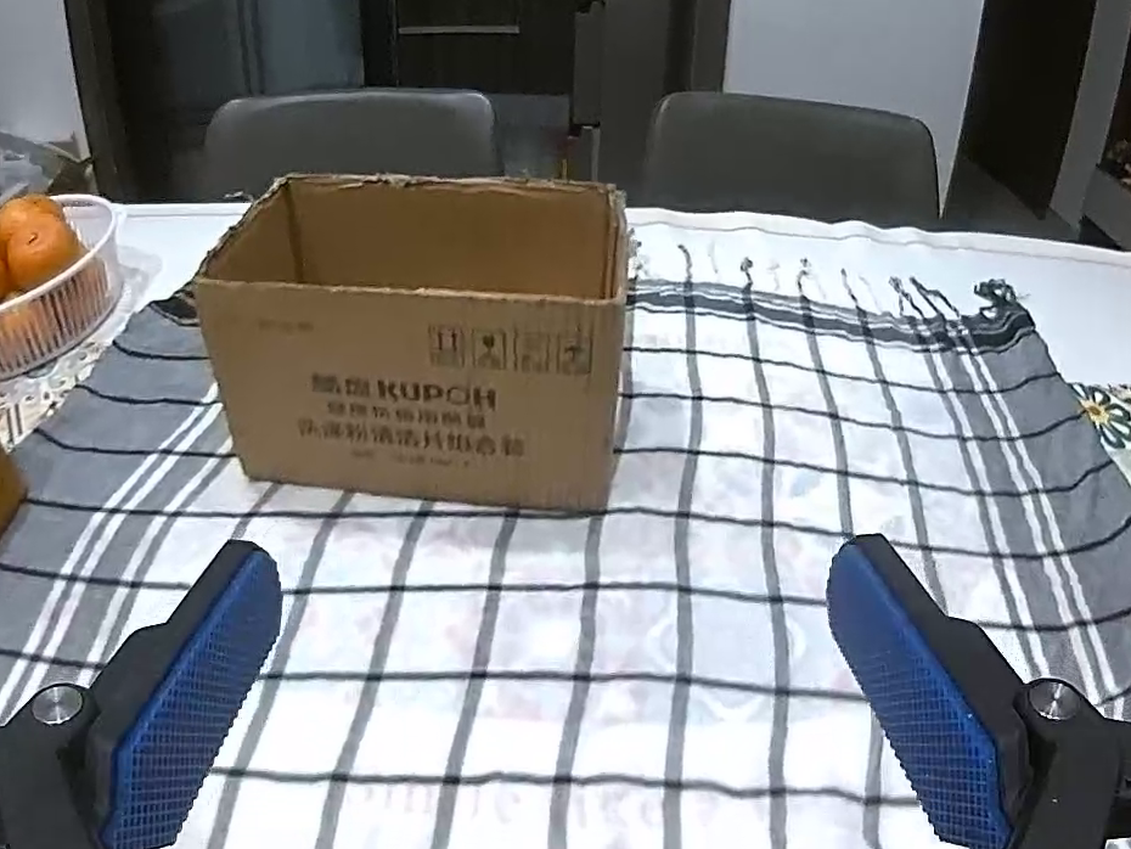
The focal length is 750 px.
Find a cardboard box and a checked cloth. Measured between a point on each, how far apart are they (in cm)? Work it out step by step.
Cardboard box: pixel (401, 332), depth ≈ 37.4 cm
Checked cloth: pixel (556, 794), depth ≈ 29.4 cm
Gap in the image plane ≈ 22.2 cm
Depth gap = 37.4 - 29.4 = 8.0 cm
Total distance = √(gap in the image plane² + depth gap²) = √(22.2² + 8.0²) = 23.6 cm
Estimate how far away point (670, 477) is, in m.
0.468
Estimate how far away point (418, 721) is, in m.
0.324
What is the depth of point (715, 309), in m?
0.640
